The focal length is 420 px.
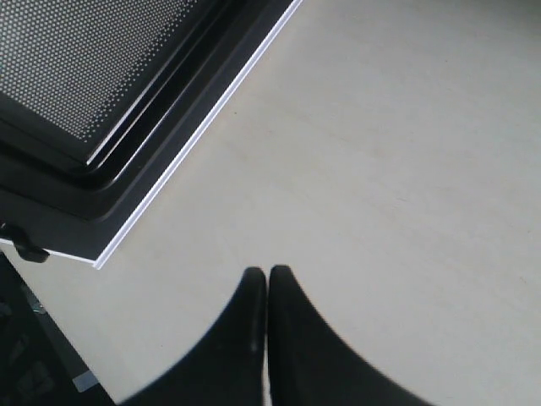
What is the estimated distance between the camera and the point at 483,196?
272 mm

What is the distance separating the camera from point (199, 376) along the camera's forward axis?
0.066 meters

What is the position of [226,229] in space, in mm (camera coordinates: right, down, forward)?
(-33, 34, 321)

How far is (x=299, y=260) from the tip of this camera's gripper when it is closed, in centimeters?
17.7

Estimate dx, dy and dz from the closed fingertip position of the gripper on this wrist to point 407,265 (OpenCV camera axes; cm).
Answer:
(9.0, 2.0, 15.1)

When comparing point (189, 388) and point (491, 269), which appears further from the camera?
point (491, 269)

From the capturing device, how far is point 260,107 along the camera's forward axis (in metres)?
0.349

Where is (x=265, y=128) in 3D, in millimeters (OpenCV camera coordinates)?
(-3, -47, 341)

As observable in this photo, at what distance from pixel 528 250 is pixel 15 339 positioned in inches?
19.10

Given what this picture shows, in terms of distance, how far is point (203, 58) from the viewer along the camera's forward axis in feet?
1.009

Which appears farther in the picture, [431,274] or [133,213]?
[133,213]

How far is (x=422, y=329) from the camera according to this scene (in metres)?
0.256

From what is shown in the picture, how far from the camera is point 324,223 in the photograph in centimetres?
29.8

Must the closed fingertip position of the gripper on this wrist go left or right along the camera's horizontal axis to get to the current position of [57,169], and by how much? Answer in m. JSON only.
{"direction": "left", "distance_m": 0.128}

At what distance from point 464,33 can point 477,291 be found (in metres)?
0.190

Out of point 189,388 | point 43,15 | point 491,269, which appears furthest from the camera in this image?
point 491,269

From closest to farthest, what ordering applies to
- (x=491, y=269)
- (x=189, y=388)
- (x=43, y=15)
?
(x=189, y=388) → (x=43, y=15) → (x=491, y=269)

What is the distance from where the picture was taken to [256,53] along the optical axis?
35.4 centimetres

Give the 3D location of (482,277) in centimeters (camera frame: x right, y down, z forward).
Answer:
(13.0, 5.6, 25.6)

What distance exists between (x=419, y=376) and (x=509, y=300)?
0.069 metres

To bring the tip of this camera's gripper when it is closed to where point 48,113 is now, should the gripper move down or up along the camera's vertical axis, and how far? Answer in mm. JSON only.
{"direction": "up", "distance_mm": 72}

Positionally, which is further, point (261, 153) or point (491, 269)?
point (261, 153)

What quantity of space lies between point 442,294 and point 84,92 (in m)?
0.251

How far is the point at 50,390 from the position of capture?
1.458 feet

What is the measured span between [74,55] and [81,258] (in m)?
0.148

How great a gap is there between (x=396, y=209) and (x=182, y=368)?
0.240 meters

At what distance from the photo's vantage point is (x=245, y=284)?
0.103m
